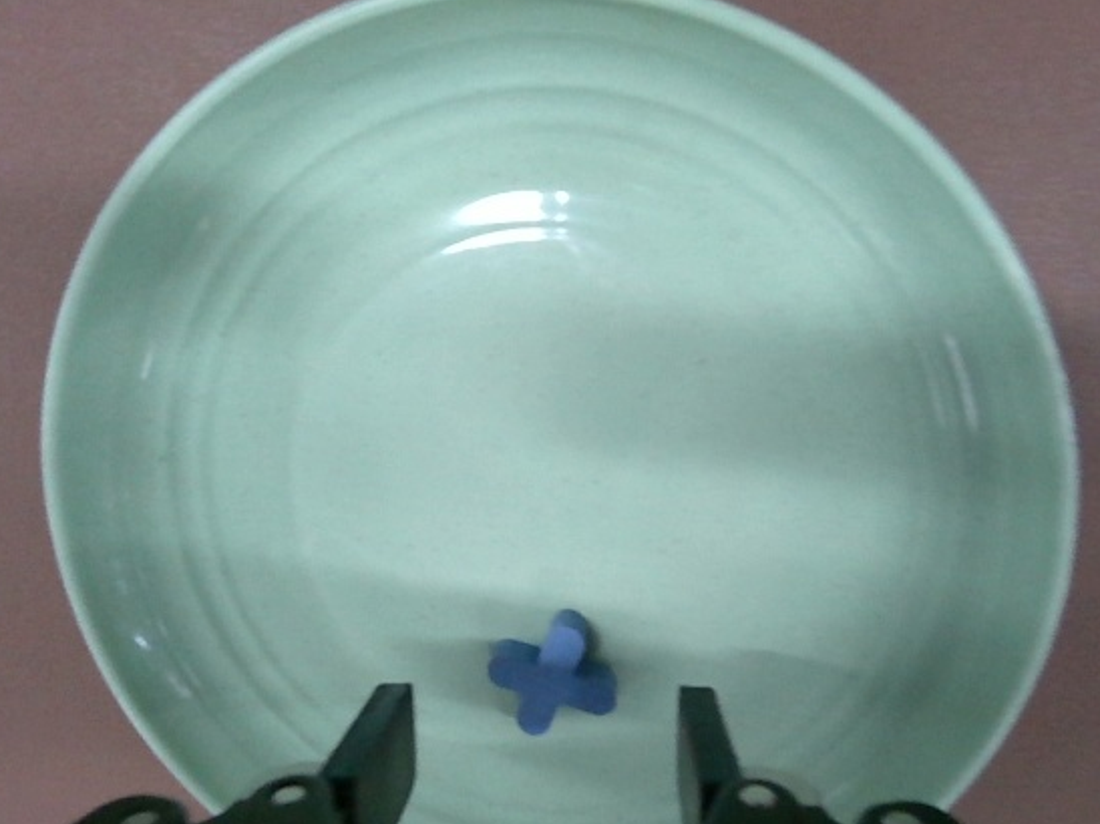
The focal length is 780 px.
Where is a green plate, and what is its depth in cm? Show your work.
Position in the image: (244, 370)
Edge pixels: (84, 632), (1016, 256)
Apparent size = sqrt((1016 - 84)^2 + (632 - 256)^2) = 1005 px
Real size: about 19.5 cm
Depth = focal length * real size / apparent size = 780 * 19.5 / 1005 = 15.1 cm
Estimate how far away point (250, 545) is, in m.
0.179
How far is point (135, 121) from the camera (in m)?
0.163
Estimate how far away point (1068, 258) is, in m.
0.156
